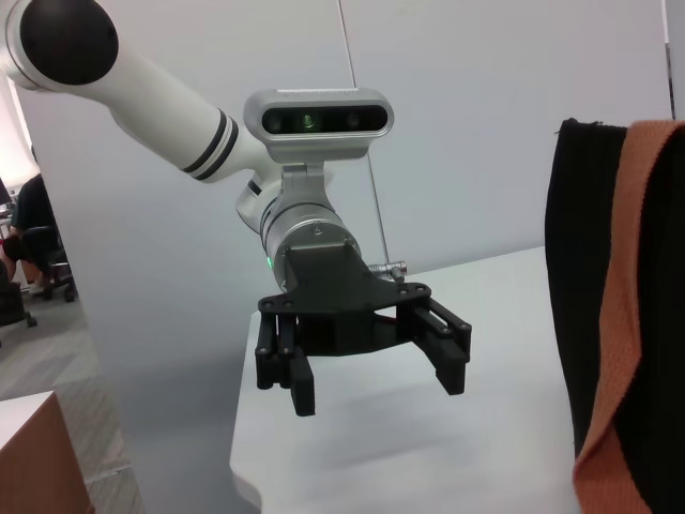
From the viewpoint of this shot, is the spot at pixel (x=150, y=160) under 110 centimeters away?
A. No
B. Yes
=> B
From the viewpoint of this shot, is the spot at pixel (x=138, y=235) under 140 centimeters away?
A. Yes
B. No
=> A
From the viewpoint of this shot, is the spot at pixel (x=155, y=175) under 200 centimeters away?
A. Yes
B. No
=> A
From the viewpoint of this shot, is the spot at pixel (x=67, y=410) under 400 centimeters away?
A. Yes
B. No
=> A
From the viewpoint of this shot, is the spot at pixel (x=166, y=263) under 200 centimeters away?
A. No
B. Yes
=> B
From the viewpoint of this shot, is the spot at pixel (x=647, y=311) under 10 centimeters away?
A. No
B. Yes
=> A
